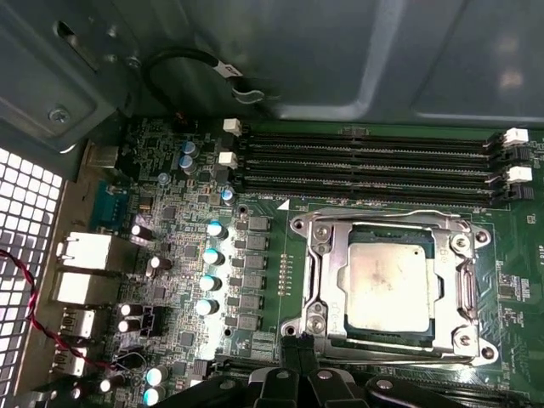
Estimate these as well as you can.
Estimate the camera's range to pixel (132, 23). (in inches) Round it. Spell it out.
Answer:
six inches
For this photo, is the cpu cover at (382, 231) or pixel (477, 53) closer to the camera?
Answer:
pixel (477, 53)
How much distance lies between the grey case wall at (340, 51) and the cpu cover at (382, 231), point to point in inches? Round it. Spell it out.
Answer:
four inches
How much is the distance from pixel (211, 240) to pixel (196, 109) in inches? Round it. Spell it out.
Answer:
three inches
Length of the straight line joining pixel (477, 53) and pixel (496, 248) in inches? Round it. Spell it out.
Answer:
four inches
